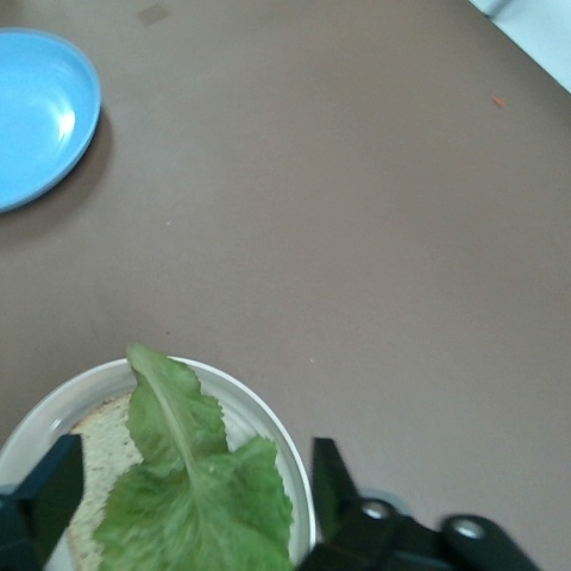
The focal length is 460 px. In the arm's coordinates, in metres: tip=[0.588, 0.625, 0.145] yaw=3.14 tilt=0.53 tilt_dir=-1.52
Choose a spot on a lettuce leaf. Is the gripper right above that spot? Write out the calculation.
Lettuce leaf: pixel (200, 506)
Where the gripper would land: (216, 465)
Gap right in the image ≈ -0.008 m
Gap up in the image ≈ -0.020 m
Image right, in the arm's axes = (cos(yaw), sin(yaw)) = (cos(3.14), sin(3.14)) = (-1.000, 0.002)
Image up, in the arm's axes = (-sin(yaw), cos(yaw)) = (-0.002, -1.000)
Move = gap right · image right + gap up · image up = -0.008 · (-1.000, 0.002) + (-0.020) · (-0.002, -1.000) = (0.008, 0.020) m
Target = tip + move = (0.588, 0.625) + (0.008, 0.020) = (0.596, 0.645) m
Length of the move = √(0.008² + 0.020²) = 0.022 m
Lined up (within 0.02 m)? 0.022 ≥ 0.02, so no
